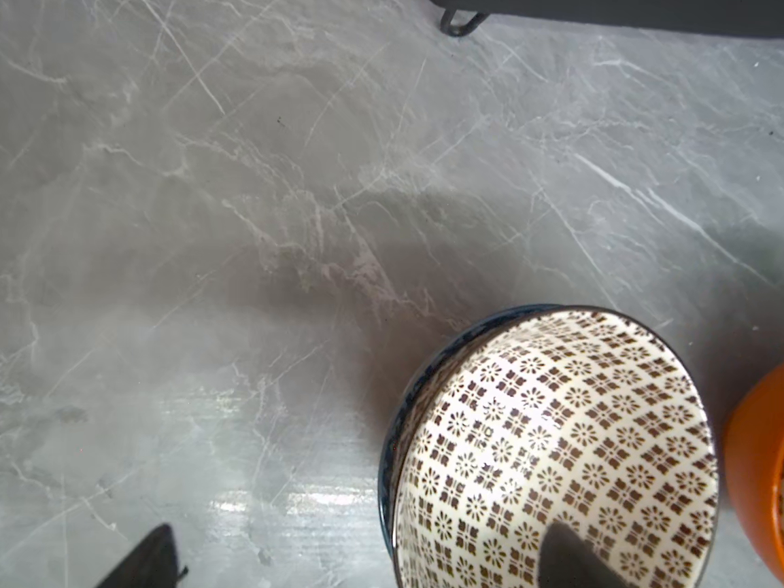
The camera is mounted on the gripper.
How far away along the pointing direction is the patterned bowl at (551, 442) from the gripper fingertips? 0.073 m in the pointing direction.
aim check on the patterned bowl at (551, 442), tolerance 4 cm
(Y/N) N
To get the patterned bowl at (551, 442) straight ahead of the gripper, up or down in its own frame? You'd move down.
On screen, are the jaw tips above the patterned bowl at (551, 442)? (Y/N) N.
